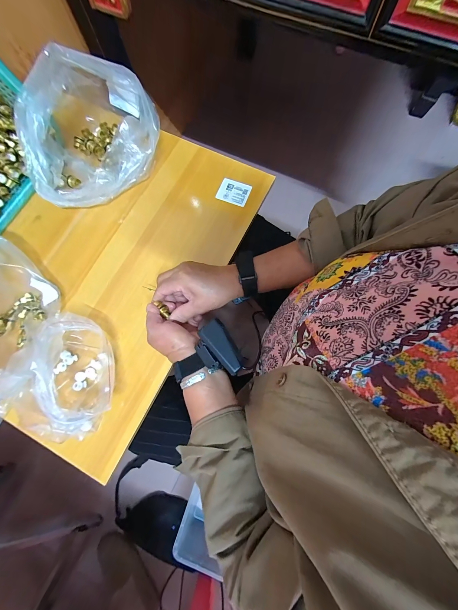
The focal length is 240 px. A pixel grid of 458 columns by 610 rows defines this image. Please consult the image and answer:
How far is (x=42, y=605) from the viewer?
690mm

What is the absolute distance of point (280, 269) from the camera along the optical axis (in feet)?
1.145

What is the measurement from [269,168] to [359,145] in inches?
16.38

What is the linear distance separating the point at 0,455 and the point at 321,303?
1241mm

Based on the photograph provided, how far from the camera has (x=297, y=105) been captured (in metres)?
0.858

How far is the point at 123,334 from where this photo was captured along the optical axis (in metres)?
0.408

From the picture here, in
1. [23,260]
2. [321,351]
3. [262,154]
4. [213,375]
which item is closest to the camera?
[321,351]

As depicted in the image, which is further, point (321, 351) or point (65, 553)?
point (65, 553)

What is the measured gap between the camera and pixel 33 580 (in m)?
0.695

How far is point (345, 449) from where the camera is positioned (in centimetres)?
14.7

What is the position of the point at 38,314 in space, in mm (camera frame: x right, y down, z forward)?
(-316, 16, 396)

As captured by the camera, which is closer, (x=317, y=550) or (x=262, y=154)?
(x=317, y=550)

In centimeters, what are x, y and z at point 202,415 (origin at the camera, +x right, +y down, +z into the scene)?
(-3.1, 13.0, 28.0)

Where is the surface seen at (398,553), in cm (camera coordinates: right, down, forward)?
(7.9, 11.6, 11.1)

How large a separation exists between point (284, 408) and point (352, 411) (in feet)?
0.215

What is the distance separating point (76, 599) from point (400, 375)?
1.151m

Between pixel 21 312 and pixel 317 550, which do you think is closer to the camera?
pixel 317 550

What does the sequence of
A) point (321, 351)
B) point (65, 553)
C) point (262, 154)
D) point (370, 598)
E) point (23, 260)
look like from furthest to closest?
point (262, 154) > point (65, 553) > point (23, 260) > point (321, 351) > point (370, 598)

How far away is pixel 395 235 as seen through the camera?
7.38 inches

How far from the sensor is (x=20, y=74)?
50.8 centimetres

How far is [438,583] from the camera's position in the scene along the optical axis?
0.323ft

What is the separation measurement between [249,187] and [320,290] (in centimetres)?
32.6

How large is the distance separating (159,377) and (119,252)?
0.785ft
